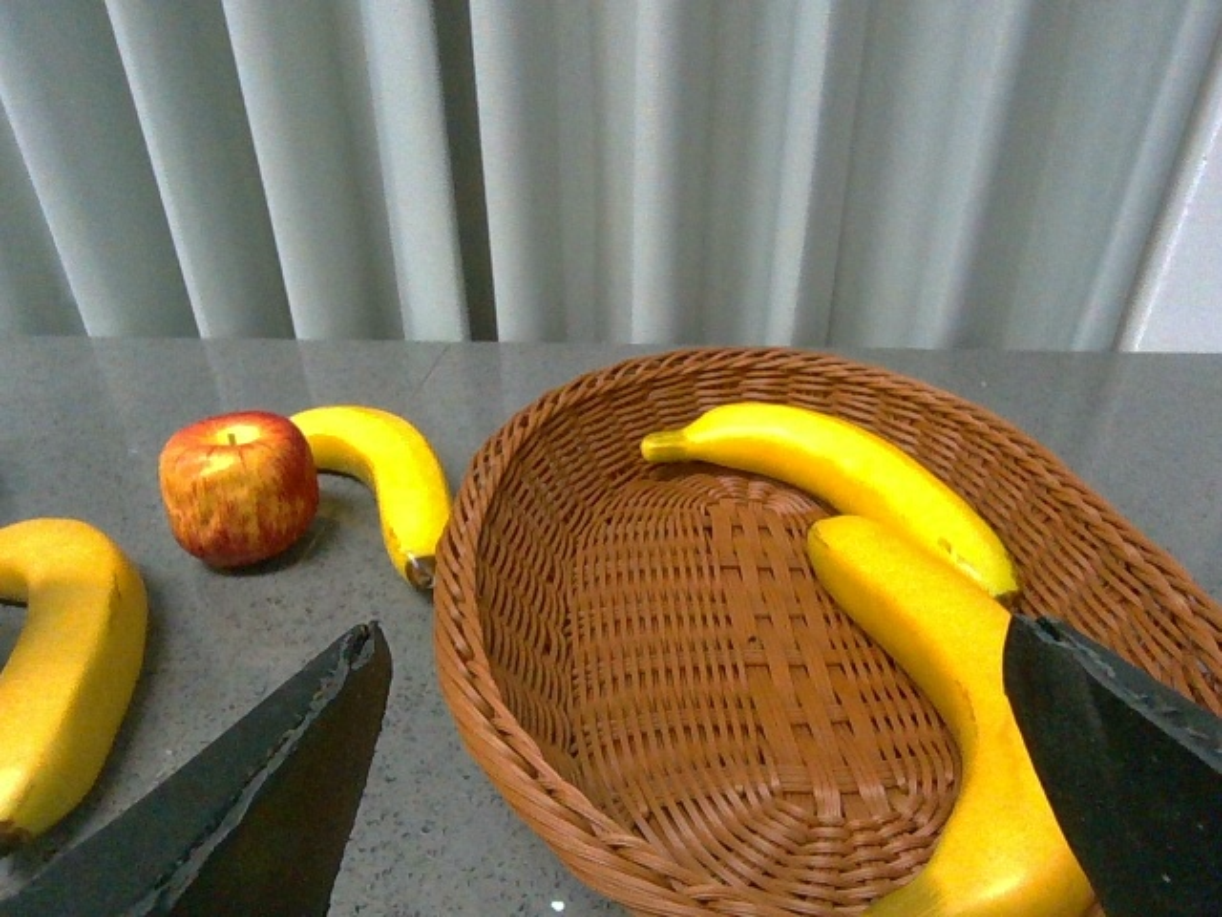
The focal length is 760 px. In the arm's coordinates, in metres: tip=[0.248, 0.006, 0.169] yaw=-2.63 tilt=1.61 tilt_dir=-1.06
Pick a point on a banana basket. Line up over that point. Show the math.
Banana basket: pixel (573, 421)
Spot straight below the gripper: below the image
Gap right in the image ≈ -0.030 m
Gap up in the image ≈ 0.274 m
Image right, in the arm's axes = (cos(yaw), sin(yaw)) = (cos(-2.63), sin(-2.63)) = (-0.872, -0.490)
Image up, in the arm's axes = (-sin(yaw), cos(yaw)) = (0.490, -0.872)
Move = gap right × image right + gap up × image up = -0.030 × (-0.872, -0.490) + 0.274 × (0.490, -0.872) = (0.160, -0.224) m
New position = tip + move = (0.248, 0.006) + (0.160, -0.224) = (0.408, -0.218) m
Length of the move = √(0.160² + (-0.224)²) = 0.275 m
Already lined up (within 0.02 m)? 0.275 ≥ 0.02, so no
